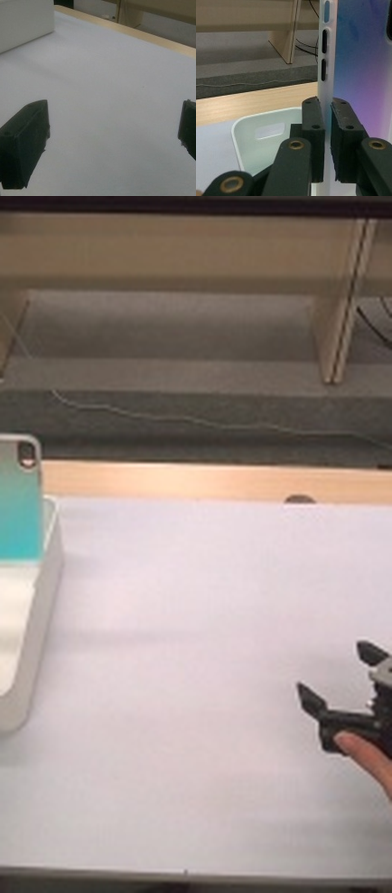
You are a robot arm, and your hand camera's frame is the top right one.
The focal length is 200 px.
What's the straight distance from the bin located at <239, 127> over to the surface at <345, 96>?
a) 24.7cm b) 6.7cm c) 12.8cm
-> c
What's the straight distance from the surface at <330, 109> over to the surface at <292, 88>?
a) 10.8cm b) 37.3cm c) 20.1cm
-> b
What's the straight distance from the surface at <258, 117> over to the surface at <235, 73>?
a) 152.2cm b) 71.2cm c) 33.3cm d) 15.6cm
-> a
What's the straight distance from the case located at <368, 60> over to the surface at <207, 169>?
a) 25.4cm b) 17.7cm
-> a
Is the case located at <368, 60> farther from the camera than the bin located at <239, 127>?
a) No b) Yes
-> a
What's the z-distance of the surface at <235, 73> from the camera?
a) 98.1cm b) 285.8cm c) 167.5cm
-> c
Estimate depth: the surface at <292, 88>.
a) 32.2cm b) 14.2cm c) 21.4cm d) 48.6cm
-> d
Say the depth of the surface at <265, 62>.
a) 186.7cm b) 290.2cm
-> a
